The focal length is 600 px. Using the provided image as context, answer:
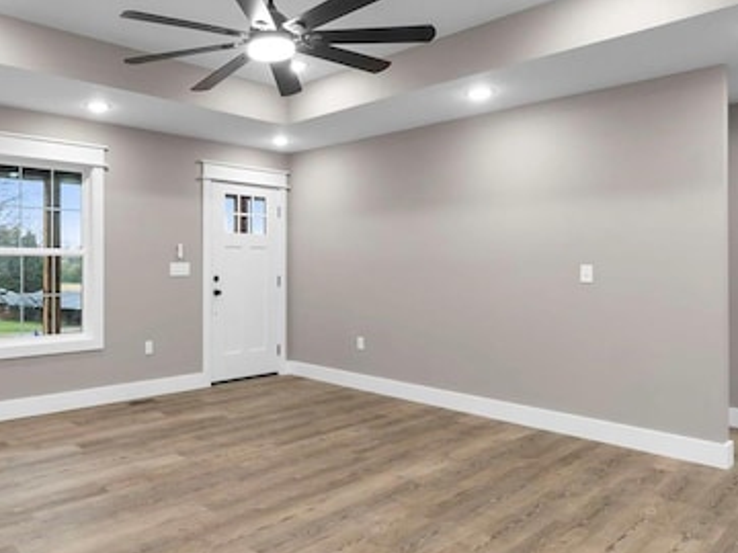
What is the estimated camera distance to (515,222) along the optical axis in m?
5.11

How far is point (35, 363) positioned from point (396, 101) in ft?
11.8

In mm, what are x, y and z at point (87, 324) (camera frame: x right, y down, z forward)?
(-2502, 431, 4954)

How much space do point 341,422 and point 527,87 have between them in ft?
9.43

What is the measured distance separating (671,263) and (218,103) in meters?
3.49

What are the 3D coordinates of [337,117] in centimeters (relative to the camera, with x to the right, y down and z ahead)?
(-30, -139, 518)

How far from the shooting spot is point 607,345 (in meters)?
4.66

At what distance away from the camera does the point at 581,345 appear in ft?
15.7

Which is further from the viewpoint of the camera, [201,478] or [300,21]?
[201,478]

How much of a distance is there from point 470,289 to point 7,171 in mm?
4037

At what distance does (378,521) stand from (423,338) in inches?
107

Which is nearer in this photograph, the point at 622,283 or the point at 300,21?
the point at 300,21

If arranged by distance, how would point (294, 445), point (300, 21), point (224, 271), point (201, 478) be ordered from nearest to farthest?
1. point (300, 21)
2. point (201, 478)
3. point (294, 445)
4. point (224, 271)

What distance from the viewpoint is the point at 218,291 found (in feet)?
19.6

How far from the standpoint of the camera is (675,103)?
4351 millimetres

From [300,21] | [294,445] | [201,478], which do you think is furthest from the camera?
[294,445]

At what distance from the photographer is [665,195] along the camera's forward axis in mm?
4396

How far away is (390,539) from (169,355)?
11.0 ft

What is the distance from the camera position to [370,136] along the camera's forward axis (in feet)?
19.6

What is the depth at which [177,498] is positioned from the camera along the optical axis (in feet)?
10.3

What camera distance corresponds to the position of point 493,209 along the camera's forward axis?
17.1 ft

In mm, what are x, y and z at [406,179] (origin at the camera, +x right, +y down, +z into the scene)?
(315, -925, 5760)

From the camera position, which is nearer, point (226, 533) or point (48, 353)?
point (226, 533)
